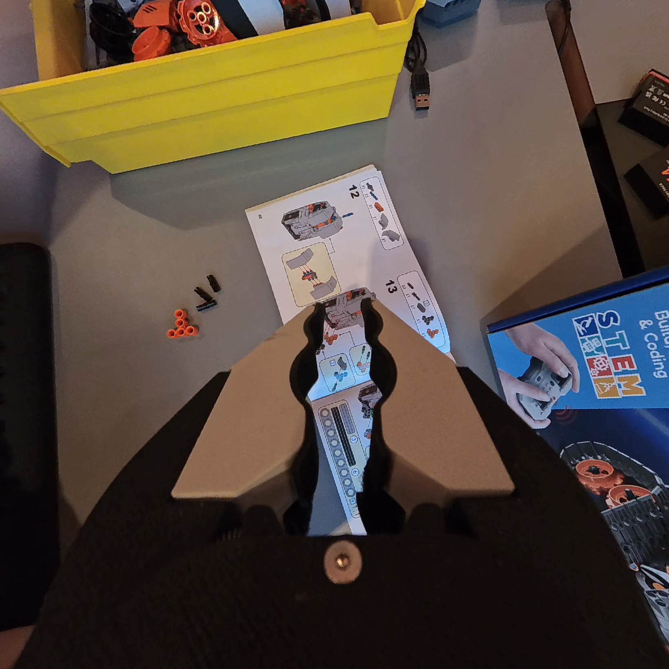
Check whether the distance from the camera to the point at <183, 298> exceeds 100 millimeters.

Yes

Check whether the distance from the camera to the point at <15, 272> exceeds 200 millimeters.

Yes

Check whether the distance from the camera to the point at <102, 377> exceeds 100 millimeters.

Yes

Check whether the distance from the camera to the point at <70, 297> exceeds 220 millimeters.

Yes

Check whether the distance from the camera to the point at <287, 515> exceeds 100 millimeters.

Yes

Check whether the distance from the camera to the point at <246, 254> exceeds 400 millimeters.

No

